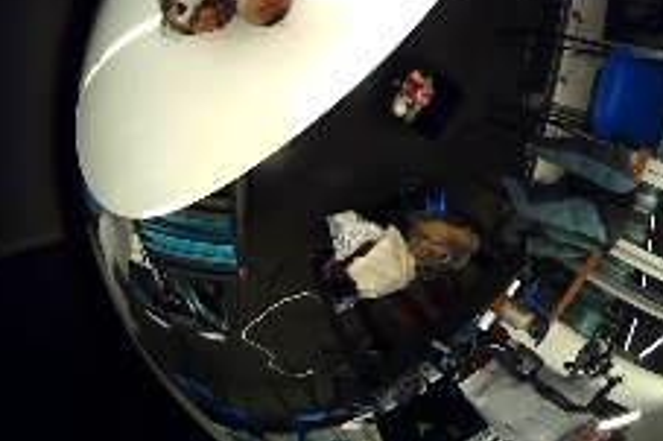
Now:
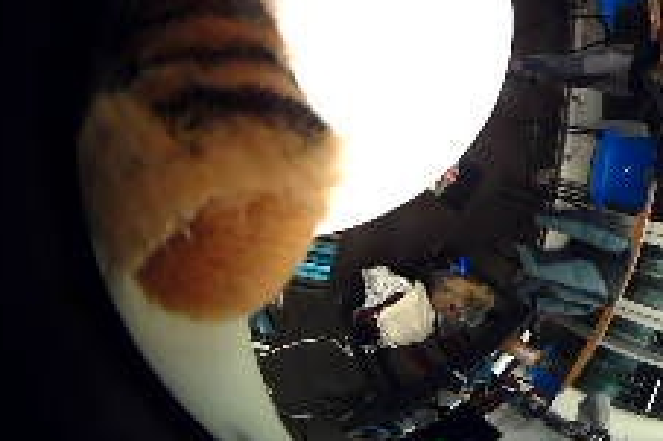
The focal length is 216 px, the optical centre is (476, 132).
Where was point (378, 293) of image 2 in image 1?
[346, 243]
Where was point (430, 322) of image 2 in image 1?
[411, 267]
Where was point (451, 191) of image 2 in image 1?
[427, 115]
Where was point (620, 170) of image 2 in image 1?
[632, 98]
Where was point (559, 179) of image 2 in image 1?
[552, 103]
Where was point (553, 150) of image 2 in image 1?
[546, 71]
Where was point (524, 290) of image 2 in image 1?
[512, 227]
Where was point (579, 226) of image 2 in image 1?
[578, 159]
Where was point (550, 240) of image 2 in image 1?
[540, 171]
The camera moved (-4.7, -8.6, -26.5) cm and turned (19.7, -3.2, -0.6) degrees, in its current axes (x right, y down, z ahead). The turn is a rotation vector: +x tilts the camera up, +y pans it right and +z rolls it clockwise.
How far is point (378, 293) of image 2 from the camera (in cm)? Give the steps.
Same point in image 1: (346, 243)
Lens distortion: too large to triangulate
Depth ≈ 91.3 cm
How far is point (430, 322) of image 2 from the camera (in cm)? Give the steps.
Same point in image 1: (411, 267)
Lens distortion: too large to triangulate
Depth ≈ 101.0 cm
